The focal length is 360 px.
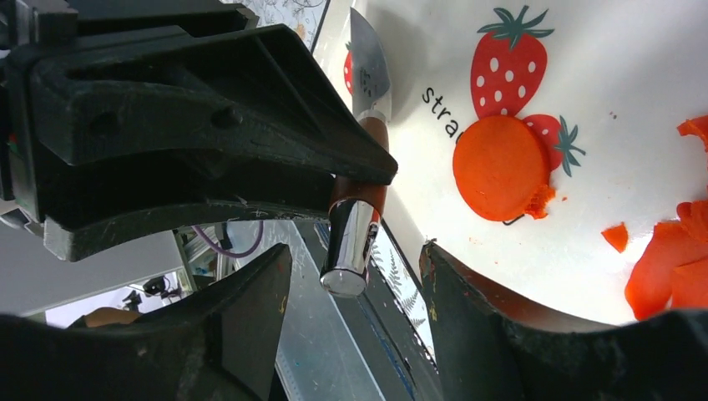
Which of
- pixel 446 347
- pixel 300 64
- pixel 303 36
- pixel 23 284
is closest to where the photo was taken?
pixel 446 347

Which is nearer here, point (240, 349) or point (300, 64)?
point (240, 349)

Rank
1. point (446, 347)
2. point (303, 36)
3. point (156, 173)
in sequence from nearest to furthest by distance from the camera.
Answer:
1. point (446, 347)
2. point (156, 173)
3. point (303, 36)

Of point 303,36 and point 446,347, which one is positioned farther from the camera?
point 303,36

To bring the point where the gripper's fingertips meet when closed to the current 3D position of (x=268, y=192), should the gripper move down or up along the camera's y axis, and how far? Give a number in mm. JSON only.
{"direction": "up", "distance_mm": 24}

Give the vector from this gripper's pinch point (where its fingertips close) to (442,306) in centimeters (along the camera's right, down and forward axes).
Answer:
(2.7, 1.3, -4.0)

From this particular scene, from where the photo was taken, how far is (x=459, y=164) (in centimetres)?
23.9

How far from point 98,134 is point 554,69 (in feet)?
0.632

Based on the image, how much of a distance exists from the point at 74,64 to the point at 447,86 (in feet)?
0.661

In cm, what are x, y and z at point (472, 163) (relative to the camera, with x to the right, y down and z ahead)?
(7.4, -2.6, 23.0)

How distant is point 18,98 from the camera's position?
8.6 centimetres

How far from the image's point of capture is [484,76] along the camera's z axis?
0.694 feet

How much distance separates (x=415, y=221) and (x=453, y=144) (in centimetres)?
7.6

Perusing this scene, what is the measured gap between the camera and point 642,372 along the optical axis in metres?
0.037

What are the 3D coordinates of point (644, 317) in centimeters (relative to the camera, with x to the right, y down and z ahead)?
(13.7, 5.4, 17.0)

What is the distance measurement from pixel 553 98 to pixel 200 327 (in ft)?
0.623

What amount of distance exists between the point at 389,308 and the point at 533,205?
200 mm

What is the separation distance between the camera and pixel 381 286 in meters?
0.363

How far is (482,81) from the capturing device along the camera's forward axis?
214 millimetres

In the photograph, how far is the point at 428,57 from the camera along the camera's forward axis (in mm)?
242

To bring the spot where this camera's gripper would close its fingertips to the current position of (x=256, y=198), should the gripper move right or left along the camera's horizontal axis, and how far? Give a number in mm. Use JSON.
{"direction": "left", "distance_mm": 42}

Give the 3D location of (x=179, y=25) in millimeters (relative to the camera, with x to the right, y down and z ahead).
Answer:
(-62, -63, 126)

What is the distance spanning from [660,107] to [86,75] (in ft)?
0.659

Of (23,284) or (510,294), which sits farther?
(23,284)

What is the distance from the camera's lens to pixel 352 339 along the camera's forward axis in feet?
1.445

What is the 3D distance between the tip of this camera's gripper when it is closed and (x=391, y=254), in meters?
0.192

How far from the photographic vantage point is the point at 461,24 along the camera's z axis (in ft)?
0.708
